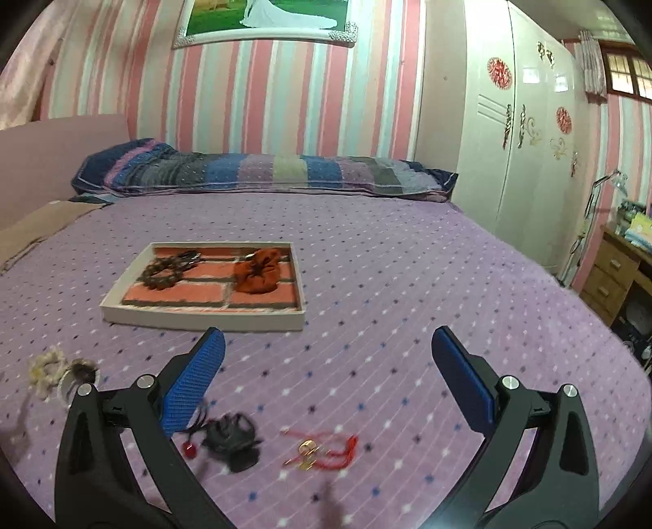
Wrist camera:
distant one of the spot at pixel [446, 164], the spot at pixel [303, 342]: The spot at pixel [446, 164].
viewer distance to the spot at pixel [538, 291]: 47.9cm.
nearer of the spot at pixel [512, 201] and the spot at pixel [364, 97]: The spot at pixel [512, 201].
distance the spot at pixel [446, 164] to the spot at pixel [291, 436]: 151.1cm.
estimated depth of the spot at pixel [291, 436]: 20.0cm.
